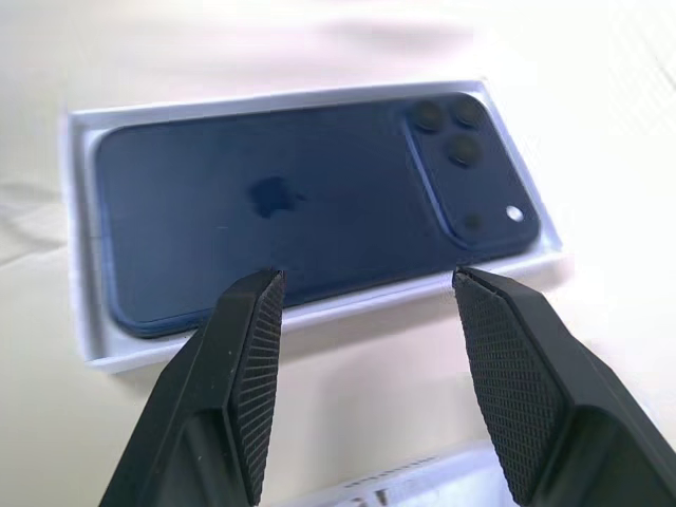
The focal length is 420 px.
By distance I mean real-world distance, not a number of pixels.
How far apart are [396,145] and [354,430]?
0.111 m

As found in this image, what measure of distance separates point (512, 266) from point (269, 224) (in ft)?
0.310

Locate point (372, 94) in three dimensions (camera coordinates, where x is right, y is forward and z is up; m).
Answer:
(0.018, 0.186, 0.071)

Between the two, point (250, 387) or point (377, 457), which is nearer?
point (250, 387)

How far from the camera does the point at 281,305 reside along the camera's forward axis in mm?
98

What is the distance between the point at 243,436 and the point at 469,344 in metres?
0.056

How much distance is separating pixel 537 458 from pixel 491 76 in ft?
0.620

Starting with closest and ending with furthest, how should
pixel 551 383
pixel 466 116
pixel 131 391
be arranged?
pixel 551 383 → pixel 131 391 → pixel 466 116

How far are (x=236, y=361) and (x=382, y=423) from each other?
8.2cm

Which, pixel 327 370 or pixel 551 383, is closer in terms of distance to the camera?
pixel 551 383

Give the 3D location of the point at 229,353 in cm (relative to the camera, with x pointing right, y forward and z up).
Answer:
(-1.6, 6.5, -1.6)

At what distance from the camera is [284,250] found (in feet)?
0.470

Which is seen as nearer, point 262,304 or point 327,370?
point 262,304

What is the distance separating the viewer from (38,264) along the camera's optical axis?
5.29 inches

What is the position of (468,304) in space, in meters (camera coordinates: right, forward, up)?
(0.031, 0.094, -0.012)

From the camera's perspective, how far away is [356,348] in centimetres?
13.8

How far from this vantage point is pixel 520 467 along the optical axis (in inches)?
2.69

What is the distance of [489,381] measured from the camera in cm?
8.0

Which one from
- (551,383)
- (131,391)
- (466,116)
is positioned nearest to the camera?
(551,383)

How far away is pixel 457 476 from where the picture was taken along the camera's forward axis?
12.6cm

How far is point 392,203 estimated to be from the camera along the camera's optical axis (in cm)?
16.0

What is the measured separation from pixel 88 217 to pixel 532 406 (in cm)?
14.3

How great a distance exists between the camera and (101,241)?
136mm
